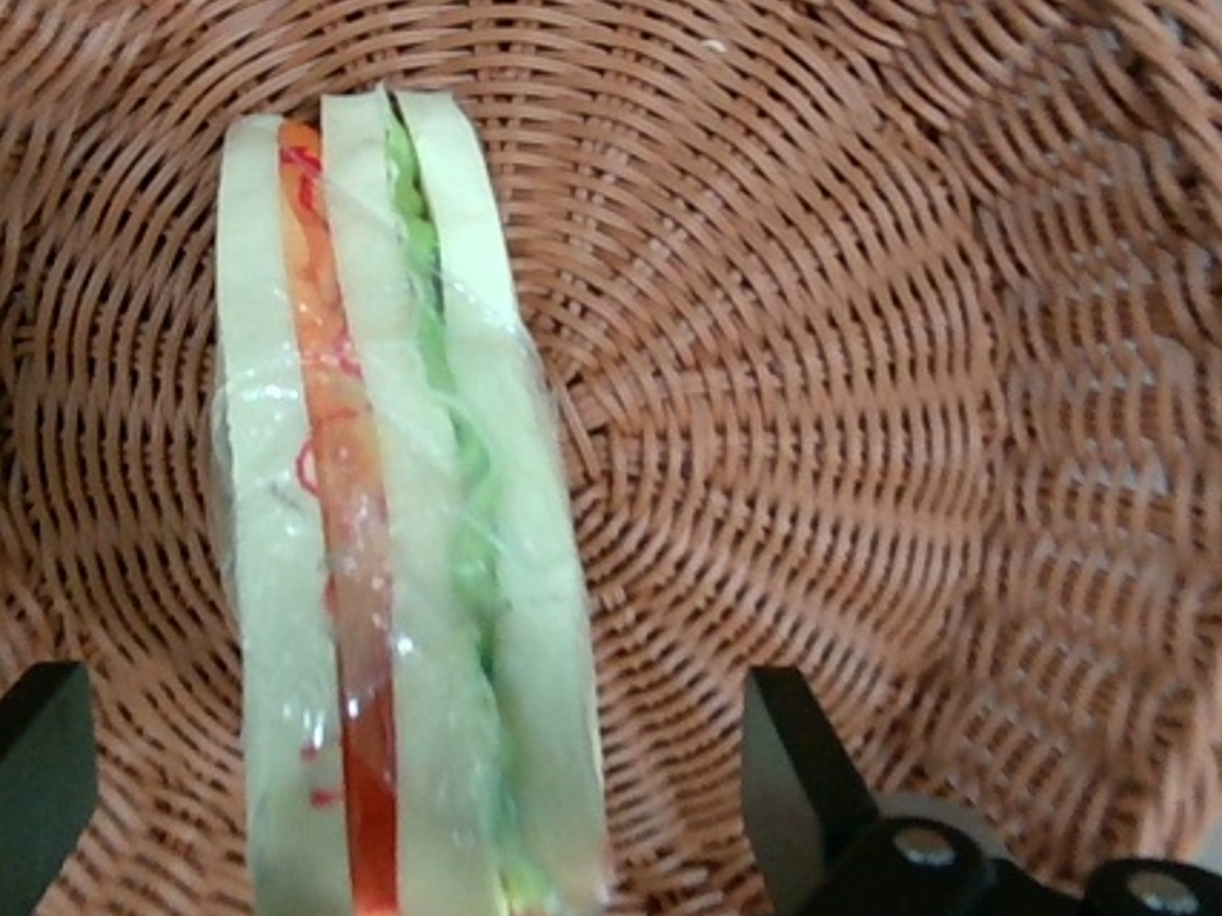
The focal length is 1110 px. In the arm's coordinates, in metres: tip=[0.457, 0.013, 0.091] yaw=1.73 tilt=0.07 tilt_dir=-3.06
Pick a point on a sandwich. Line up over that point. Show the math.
Sandwich: pixel (399, 599)
Spot straight below the gripper: (426, 685)
Gap right in the image ≈ -0.002 m
Gap up in the image ≈ 0.018 m
Image right, in the arm's axes = (cos(yaw), sin(yaw)) = (cos(1.73), sin(1.73)) = (-0.159, 0.987)
Image up, in the arm's axes = (-sin(yaw), cos(yaw)) = (-0.987, -0.159)
Move = gap right × image right + gap up × image up = -0.002 × (-0.159, 0.987) + 0.018 × (-0.987, -0.159) = (-0.017, -0.005) m
New position = tip + move = (0.457, 0.013) + (-0.017, -0.005) = (0.440, 0.008) m
Length of the move = √((-0.017)² + (-0.005)²) = 0.018 m
Lined up before the move (within 0.02 m)? 0.018 < 0.02, so yes
